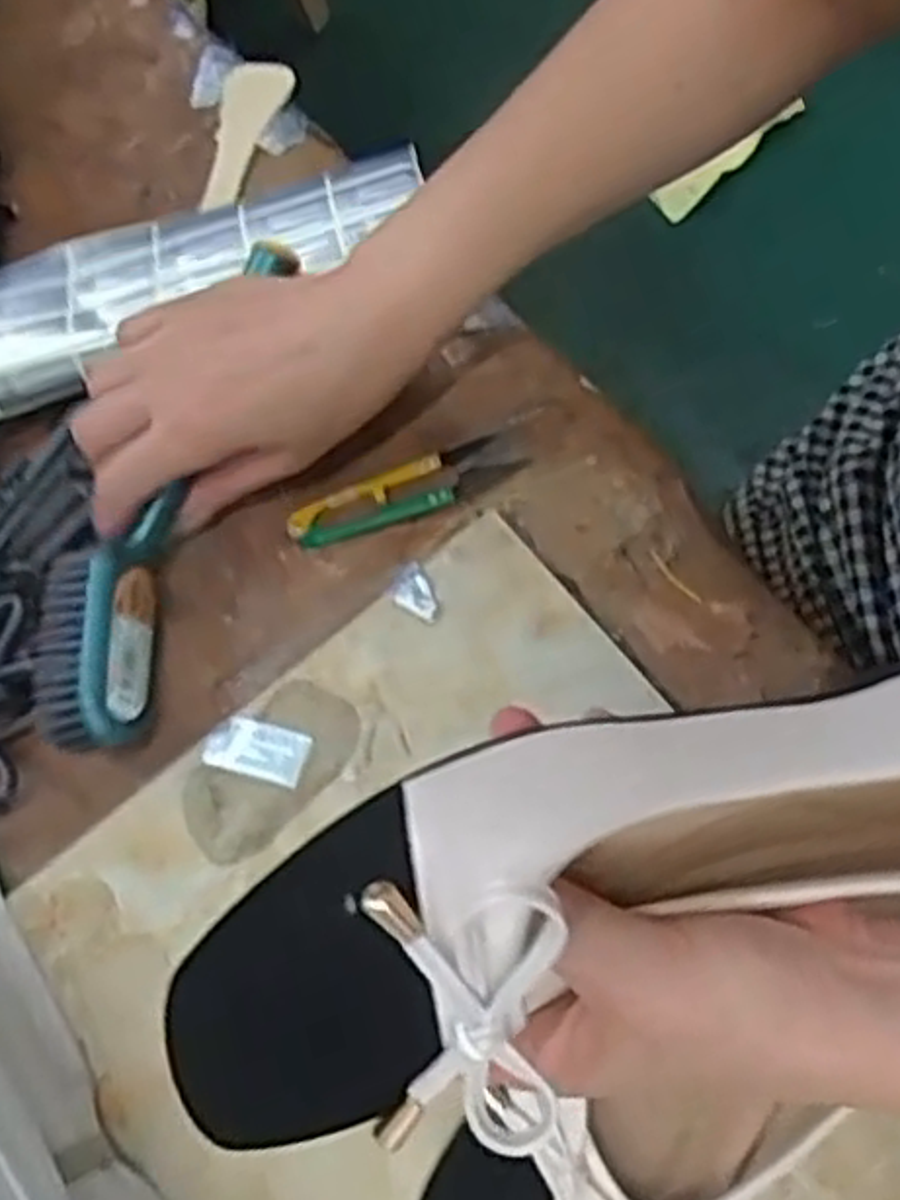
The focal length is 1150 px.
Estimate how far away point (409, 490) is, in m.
0.479
